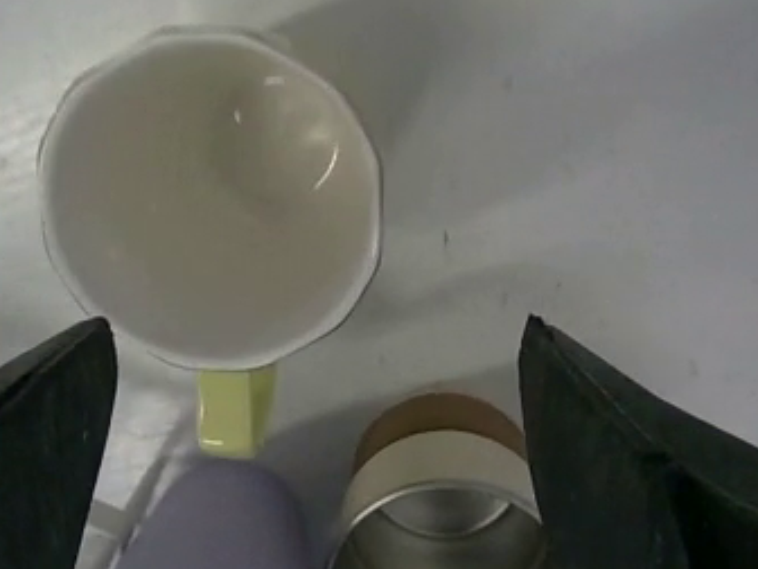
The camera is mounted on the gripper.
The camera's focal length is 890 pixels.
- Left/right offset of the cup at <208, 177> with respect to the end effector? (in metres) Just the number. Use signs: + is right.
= -0.044
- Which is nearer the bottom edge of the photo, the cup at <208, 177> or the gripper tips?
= the gripper tips
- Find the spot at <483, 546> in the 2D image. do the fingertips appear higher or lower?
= higher
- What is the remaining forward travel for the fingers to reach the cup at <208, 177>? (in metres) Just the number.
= 0.137
